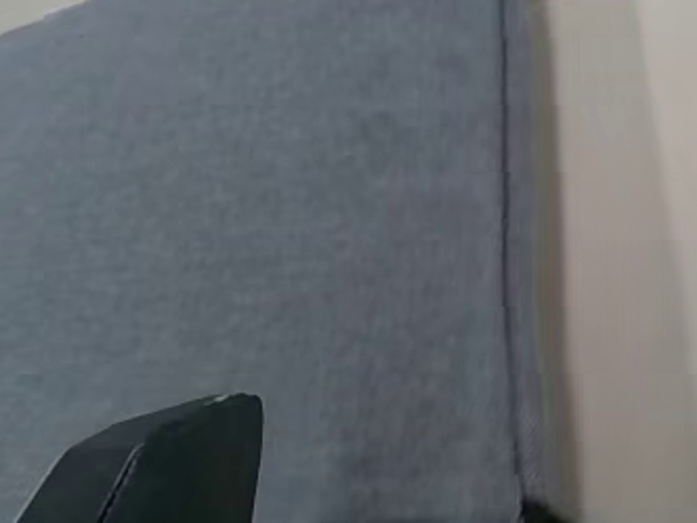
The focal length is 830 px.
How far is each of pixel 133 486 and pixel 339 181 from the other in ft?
0.35

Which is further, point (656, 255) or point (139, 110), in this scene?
point (139, 110)

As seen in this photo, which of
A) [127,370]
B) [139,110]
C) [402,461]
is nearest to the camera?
[402,461]

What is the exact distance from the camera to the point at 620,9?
20.1 cm

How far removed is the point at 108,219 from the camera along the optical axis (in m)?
0.19

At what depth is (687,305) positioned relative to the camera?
14.7cm

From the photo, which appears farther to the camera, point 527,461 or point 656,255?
point 656,255

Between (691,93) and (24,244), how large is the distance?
0.15 metres

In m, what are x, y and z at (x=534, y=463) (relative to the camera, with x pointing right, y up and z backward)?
(0.029, -0.031, -0.125)

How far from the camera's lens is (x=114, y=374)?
0.533ft

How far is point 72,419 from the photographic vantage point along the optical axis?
16.2 cm

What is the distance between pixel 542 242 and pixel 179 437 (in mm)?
106

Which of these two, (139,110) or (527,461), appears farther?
(139,110)

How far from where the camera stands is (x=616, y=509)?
12.8cm

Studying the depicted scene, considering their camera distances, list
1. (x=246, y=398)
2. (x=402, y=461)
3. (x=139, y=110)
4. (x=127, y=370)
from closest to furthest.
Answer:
(x=246, y=398) → (x=402, y=461) → (x=127, y=370) → (x=139, y=110)

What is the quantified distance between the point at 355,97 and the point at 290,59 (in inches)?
0.96

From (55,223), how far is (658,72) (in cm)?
14.2

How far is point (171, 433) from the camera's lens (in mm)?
78

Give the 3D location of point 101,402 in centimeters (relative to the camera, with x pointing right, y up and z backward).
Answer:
(-4.6, -2.7, -16.0)

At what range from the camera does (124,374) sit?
0.16 m

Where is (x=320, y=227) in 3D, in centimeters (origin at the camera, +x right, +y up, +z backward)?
(-0.5, 0.6, -16.4)

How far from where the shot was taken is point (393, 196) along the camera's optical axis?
163mm

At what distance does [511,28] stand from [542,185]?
38 mm
